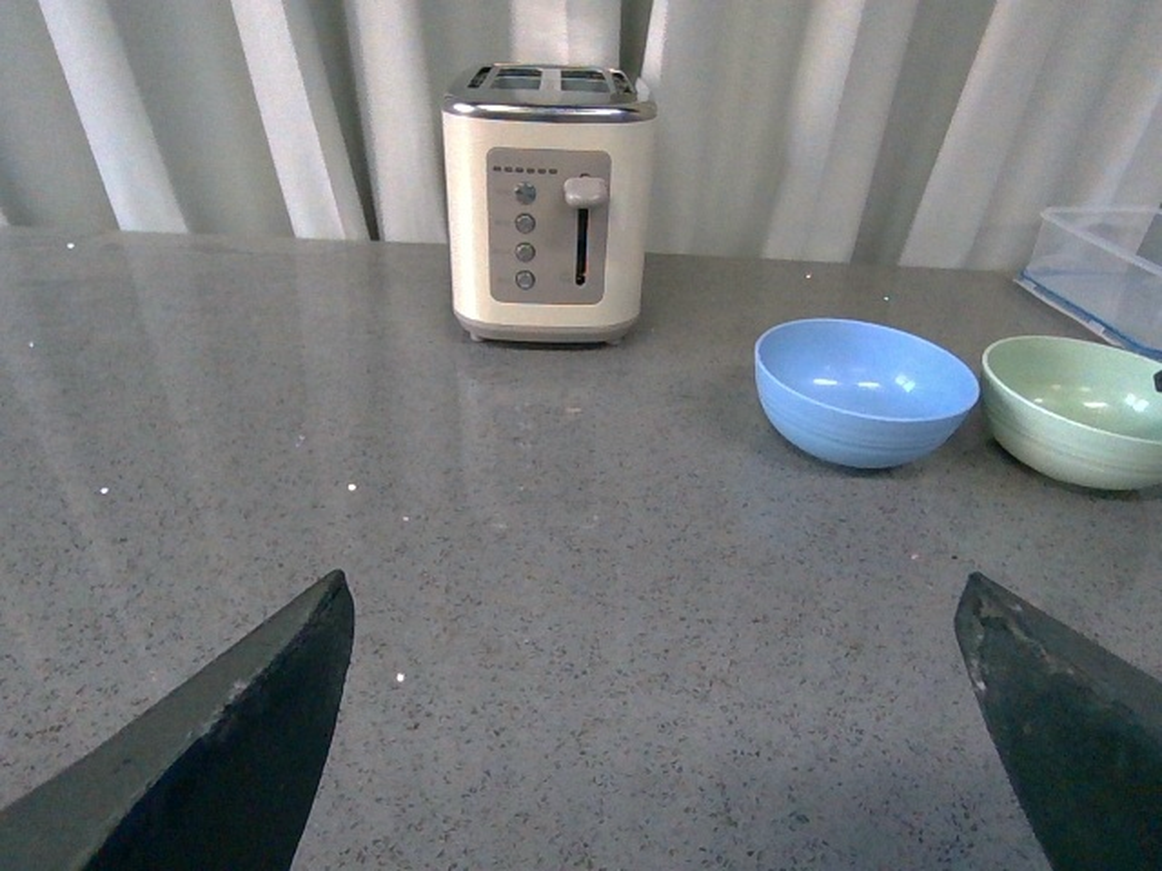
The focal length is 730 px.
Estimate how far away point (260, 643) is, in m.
0.082
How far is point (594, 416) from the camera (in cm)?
49.5
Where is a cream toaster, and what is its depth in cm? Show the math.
Position in the image: (547, 144)
Endpoints: (449, 203), (647, 203)
Apparent span = 647 - 449 = 198 px
Real span ~ 14.1 cm
Depth = focal length * real span / apparent span = 730 * 14.1 / 198 = 52.0 cm
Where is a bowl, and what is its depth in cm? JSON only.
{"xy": [861, 394], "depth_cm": 50.2}
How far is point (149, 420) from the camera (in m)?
0.469
